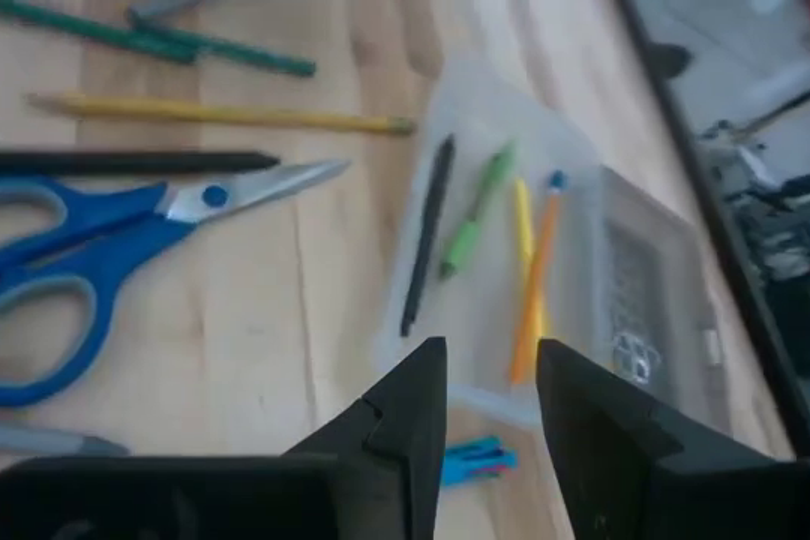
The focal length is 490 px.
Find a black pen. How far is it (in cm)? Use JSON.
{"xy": [116, 159], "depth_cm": 19.4}
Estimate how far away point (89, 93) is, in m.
0.204
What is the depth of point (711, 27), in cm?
395.9
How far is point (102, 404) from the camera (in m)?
0.167
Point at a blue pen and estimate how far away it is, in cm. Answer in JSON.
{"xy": [467, 459], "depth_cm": 23.1}
